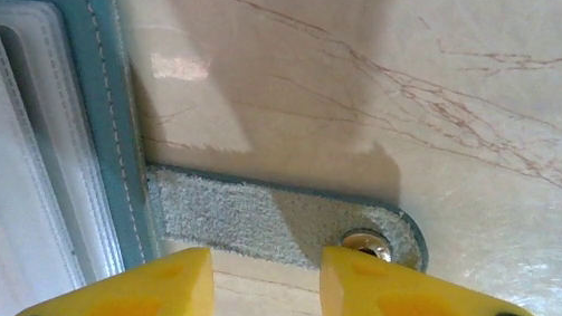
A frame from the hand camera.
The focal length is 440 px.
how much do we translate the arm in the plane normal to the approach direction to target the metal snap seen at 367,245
0.8 in right and 0.3 in up, roughly.
